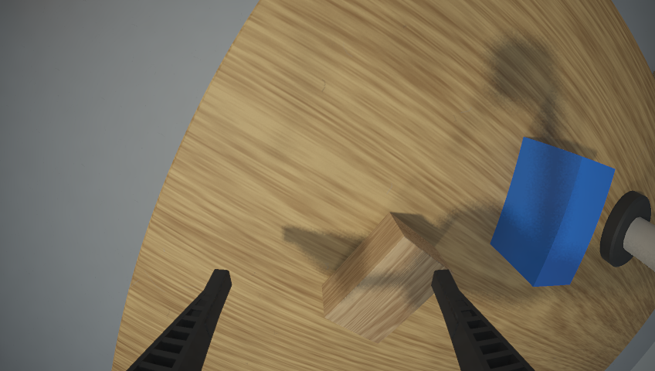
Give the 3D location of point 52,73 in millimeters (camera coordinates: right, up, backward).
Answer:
(-982, 402, -742)

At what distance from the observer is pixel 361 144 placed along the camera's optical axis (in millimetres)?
197

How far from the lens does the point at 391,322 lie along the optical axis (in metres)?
0.200

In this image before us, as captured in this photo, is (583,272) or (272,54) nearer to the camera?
(272,54)

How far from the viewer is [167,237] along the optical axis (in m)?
0.209

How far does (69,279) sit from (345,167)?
1483 millimetres

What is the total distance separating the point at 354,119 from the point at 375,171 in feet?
0.122

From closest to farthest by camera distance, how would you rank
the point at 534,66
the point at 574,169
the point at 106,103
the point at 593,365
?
the point at 574,169
the point at 534,66
the point at 593,365
the point at 106,103

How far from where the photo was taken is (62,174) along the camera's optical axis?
86.1cm

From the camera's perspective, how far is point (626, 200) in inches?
8.72

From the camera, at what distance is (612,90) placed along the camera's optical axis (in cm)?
19.3

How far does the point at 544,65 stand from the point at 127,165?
3.543ft

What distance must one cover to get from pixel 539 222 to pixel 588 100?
0.132m

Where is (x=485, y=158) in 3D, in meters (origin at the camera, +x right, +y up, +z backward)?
(0.116, 0.020, -0.206)

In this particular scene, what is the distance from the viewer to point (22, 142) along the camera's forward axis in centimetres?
80.2

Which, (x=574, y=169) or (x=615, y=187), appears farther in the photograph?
(x=615, y=187)

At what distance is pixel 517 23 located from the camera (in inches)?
6.87
